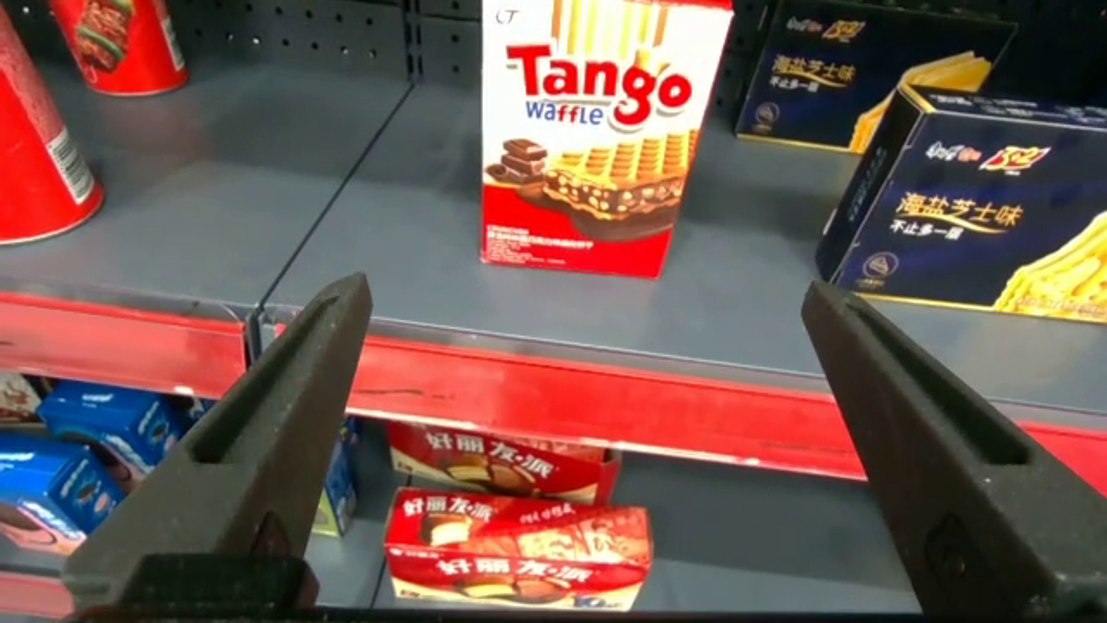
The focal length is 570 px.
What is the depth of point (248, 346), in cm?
27.0
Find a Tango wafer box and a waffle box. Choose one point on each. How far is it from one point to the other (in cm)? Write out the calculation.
Tango wafer box: at (490, 551), depth ≈ 48.2 cm
Waffle box: at (601, 66), depth ≈ 22.9 cm
Gap in the image plane ≈ 31.4 cm
Depth gap = 48.2 - 22.9 = 25.3 cm
Distance = √(gap in the image plane² + depth gap²) = √(31.4² + 25.3²) = 40.3 cm
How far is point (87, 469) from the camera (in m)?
0.499
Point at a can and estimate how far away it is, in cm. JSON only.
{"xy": [121, 37], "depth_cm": 38.6}
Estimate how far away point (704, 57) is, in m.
0.224
